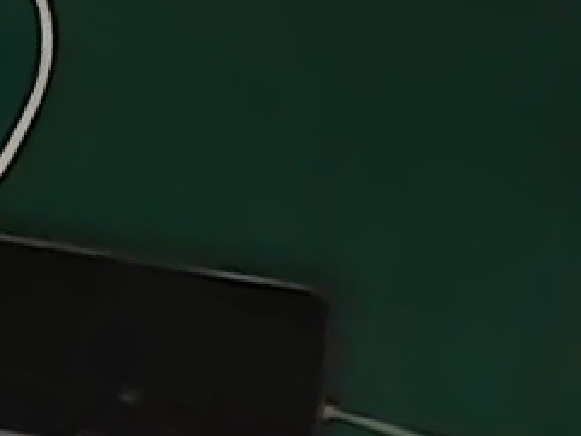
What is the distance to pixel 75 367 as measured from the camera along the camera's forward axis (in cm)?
46.3

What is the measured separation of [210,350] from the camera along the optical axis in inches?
18.56

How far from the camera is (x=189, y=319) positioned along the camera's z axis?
0.475 meters

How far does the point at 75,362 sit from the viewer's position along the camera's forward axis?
1.523ft

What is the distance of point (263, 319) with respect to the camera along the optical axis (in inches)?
18.86

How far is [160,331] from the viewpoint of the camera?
47.2cm

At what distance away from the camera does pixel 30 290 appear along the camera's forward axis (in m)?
0.476

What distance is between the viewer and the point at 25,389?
45.6 centimetres

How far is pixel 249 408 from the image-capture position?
0.462 meters
